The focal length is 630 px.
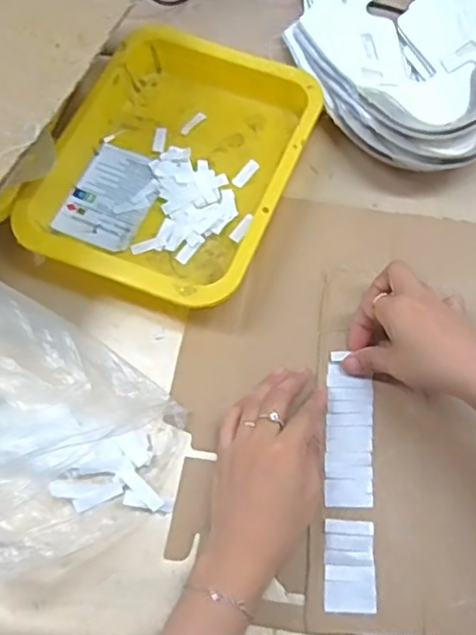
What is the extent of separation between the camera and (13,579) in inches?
17.88

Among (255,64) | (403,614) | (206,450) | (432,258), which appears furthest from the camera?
(255,64)

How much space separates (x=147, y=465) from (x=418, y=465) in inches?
8.09

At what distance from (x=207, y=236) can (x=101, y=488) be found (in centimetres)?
22.5

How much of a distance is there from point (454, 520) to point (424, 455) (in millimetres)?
51

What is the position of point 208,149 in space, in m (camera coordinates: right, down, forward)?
(-0.026, -0.156, 0.590)

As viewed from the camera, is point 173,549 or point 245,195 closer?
point 173,549

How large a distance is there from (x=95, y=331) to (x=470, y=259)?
326 mm

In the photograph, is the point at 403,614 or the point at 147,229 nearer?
the point at 403,614

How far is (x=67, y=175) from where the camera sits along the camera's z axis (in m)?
0.586

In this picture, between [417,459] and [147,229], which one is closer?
[417,459]

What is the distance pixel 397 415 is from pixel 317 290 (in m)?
0.125

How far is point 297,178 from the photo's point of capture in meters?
0.577

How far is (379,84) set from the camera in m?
0.578

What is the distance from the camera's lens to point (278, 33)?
63.1 cm

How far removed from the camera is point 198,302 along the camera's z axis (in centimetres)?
48.9

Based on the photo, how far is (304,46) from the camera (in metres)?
0.612

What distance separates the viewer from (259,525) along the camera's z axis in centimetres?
41.6

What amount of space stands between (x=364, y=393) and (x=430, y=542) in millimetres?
121

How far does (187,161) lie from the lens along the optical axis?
22.96 inches

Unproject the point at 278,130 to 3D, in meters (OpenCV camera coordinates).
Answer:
(0.040, -0.177, 0.596)

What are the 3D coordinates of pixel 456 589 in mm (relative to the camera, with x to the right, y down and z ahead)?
(156, 194, 431)

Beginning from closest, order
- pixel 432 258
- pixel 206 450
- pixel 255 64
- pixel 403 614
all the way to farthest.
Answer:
pixel 403 614, pixel 206 450, pixel 432 258, pixel 255 64
